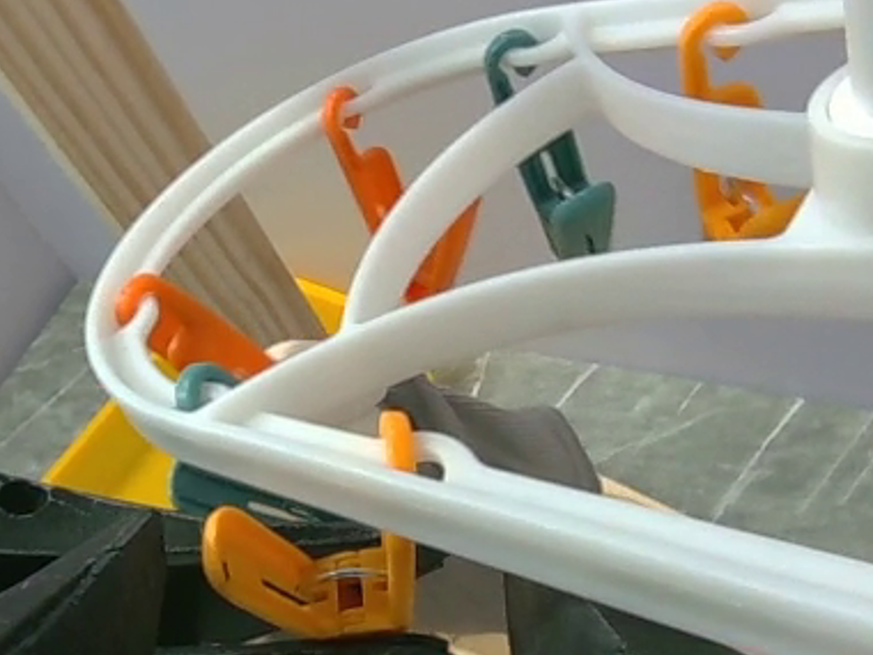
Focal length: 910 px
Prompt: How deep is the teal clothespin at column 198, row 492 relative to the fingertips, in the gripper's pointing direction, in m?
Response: about 0.015 m

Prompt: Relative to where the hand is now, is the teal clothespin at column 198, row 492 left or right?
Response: left

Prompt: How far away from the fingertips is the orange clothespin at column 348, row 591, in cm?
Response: about 2.2 cm

